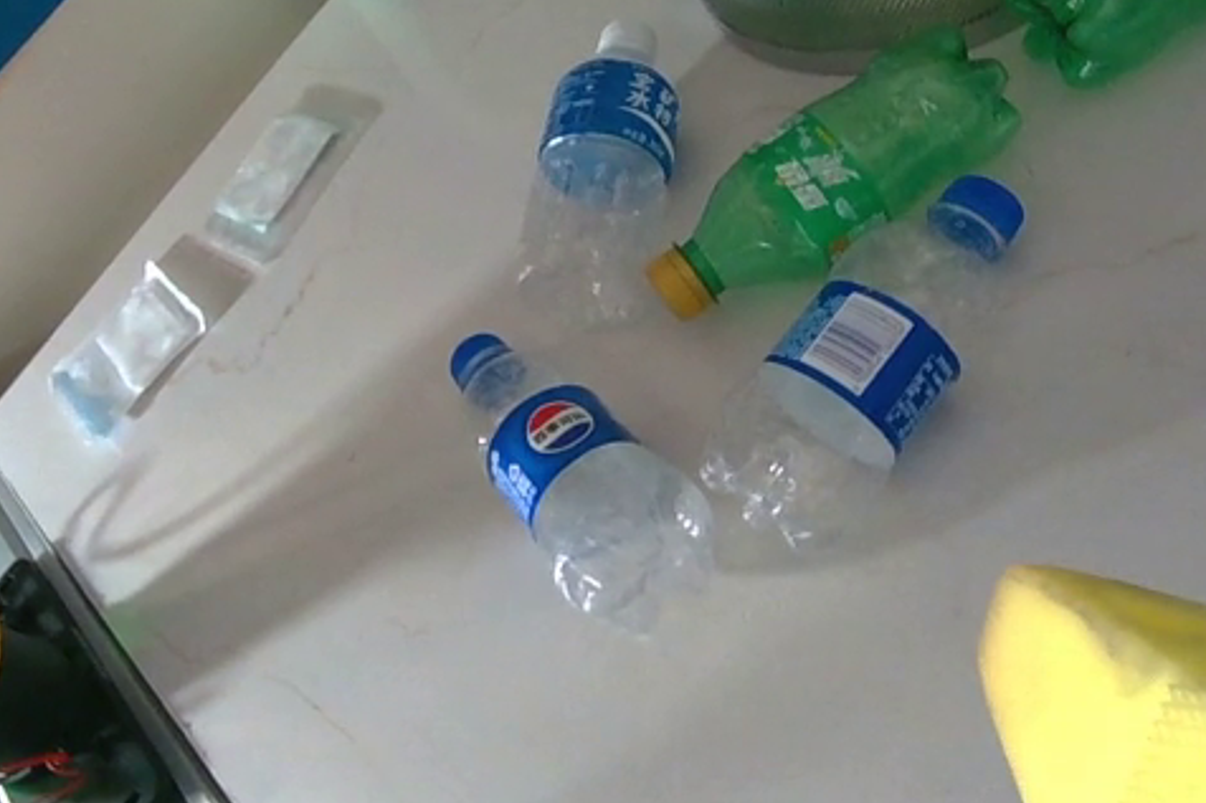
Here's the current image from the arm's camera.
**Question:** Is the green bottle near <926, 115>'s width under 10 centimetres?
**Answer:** Yep

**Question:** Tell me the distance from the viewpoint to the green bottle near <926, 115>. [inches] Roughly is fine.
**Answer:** 15

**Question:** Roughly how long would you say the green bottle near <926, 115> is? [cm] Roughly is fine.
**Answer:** 16

